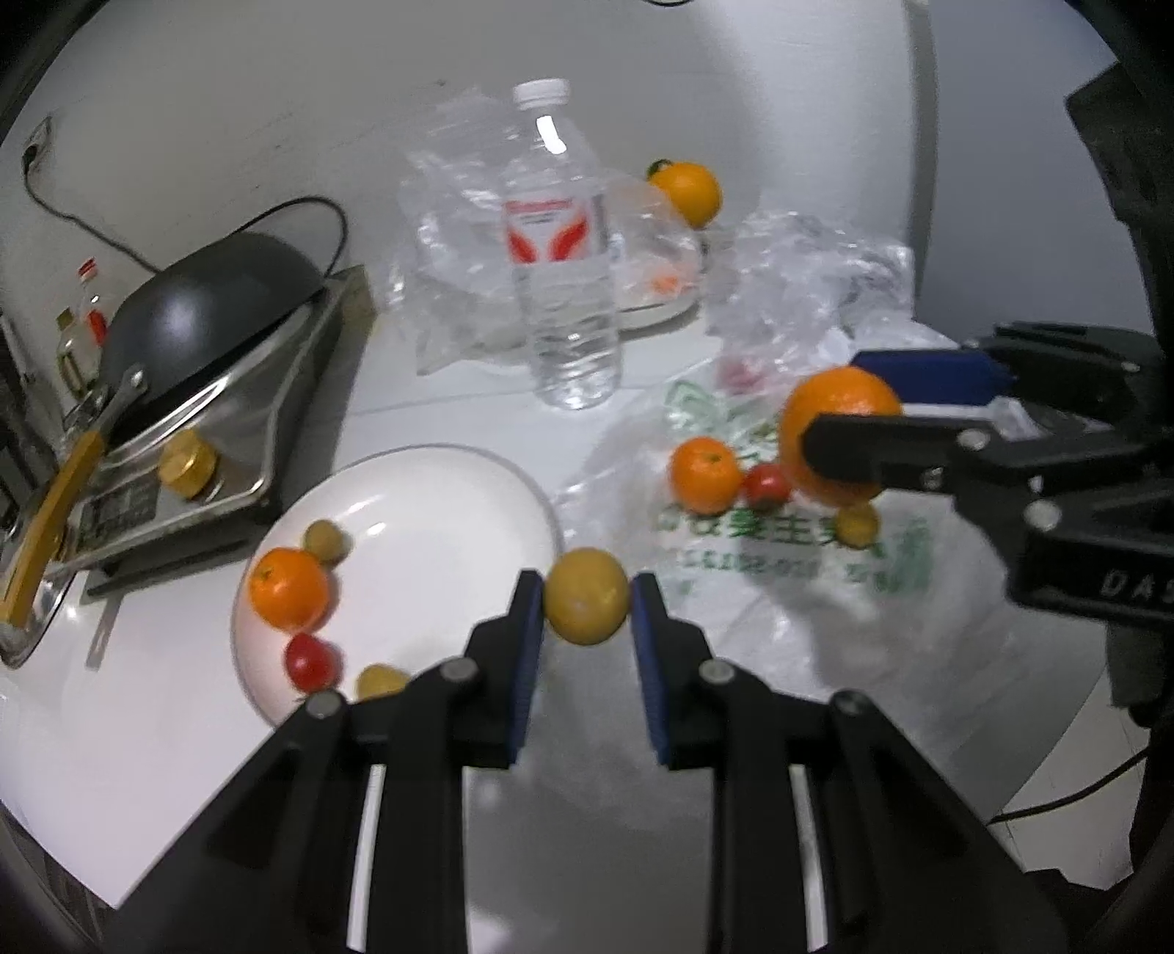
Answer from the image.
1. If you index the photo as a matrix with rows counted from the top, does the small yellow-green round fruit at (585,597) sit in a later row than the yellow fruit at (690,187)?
yes
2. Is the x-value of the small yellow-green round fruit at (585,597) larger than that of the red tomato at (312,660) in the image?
yes
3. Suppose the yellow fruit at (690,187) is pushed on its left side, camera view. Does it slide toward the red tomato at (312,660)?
no
